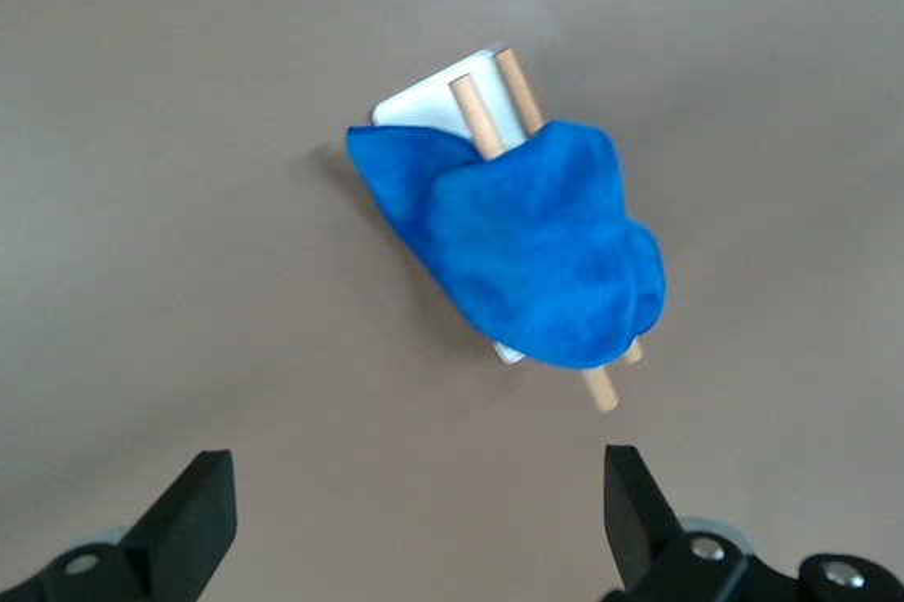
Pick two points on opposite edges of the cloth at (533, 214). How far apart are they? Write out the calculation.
Physical size ≈ 15.2 cm
Edges: (431, 273), (618, 166)
Size in pixels = √((618 − 431)² + (273 − 166)²) = 215 px
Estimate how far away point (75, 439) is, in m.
0.440
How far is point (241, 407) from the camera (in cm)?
47.1
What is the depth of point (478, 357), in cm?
52.2
